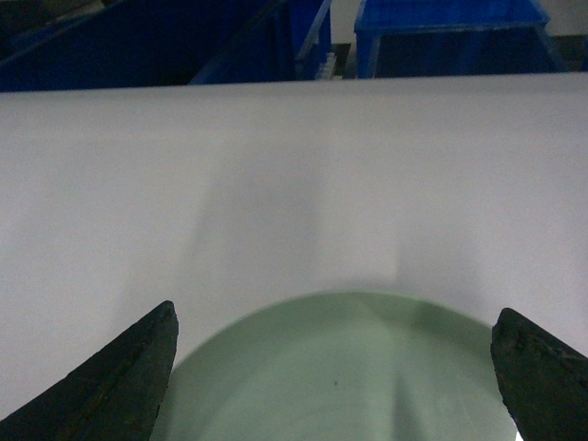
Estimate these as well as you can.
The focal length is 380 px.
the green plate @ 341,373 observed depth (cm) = 16
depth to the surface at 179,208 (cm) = 24
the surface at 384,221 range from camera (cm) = 21
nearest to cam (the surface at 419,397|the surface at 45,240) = surface at 419,397
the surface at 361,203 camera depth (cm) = 22
